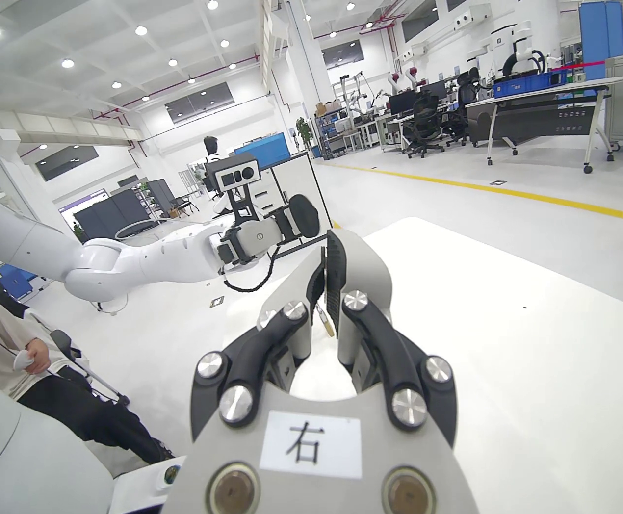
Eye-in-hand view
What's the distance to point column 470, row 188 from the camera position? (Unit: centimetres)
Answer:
231.4 centimetres.
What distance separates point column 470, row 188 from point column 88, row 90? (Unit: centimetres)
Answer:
722.1 centimetres.
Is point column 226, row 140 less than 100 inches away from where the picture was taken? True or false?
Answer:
False.
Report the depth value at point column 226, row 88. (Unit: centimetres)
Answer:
590.8 centimetres.
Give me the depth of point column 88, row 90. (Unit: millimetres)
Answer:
4315 millimetres.
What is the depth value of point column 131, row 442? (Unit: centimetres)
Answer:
89.6 centimetres.
